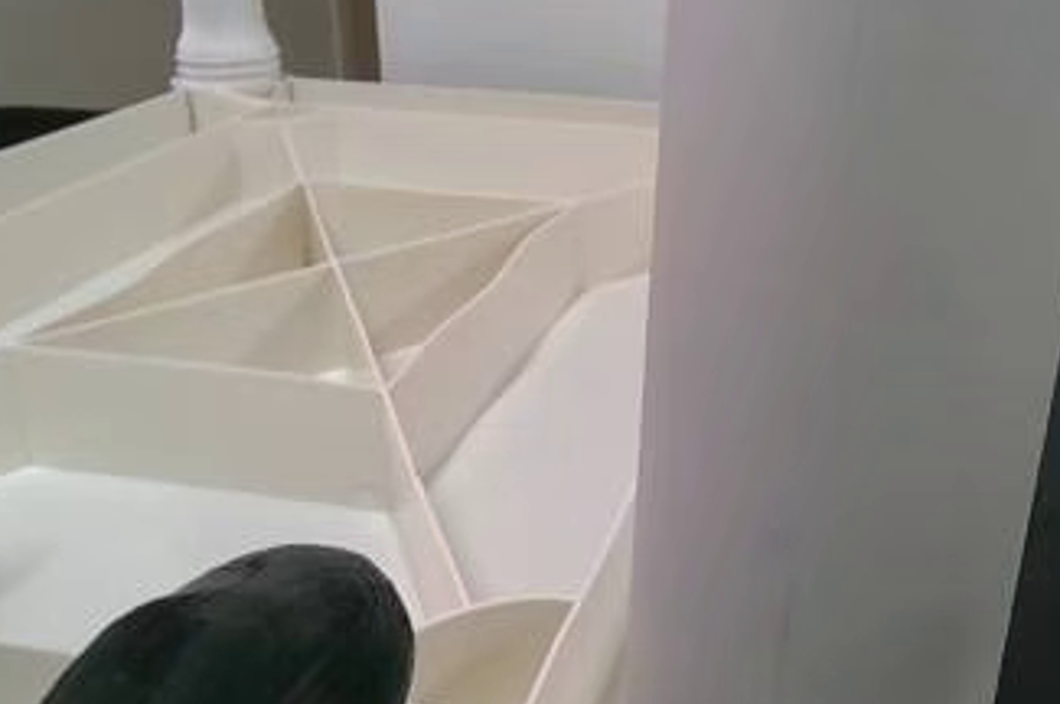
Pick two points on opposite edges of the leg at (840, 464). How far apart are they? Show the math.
Physical size ≈ 3.6 cm
Edges: (644, 444), (1033, 485)
Size in the image = √((1033 - 644)² + (485 - 444)²) = 391 px
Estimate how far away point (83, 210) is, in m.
0.469
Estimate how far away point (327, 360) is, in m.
0.400
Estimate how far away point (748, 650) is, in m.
0.120
